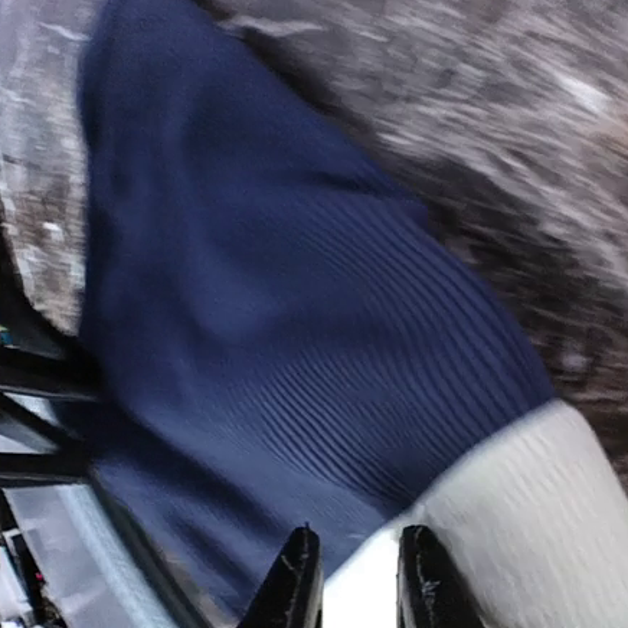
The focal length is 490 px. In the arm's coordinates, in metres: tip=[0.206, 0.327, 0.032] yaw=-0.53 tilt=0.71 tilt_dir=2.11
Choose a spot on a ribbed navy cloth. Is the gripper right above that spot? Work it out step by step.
Ribbed navy cloth: at (304, 360)
Spot straight below the gripper: (424, 519)
Gap right in the image ≈ -0.024 m
Gap up in the image ≈ 0.041 m
Image right, in the arm's axes = (cos(yaw), sin(yaw)) = (cos(-0.53), sin(-0.53)) = (0.863, -0.506)
Image up, in the arm's axes = (-sin(yaw), cos(yaw)) = (0.506, 0.863)
Move = gap right × image right + gap up × image up = -0.024 × (0.863, -0.506) + 0.041 × (0.506, 0.863) = (0.000, 0.048) m
New position = tip + move = (0.206, 0.327) + (0.000, 0.048) = (0.206, 0.375) m
Length of the move = √(0.000² + 0.048²) = 0.048 m
Lined up (within 0.02 m)? 0.048 ≥ 0.02, so no
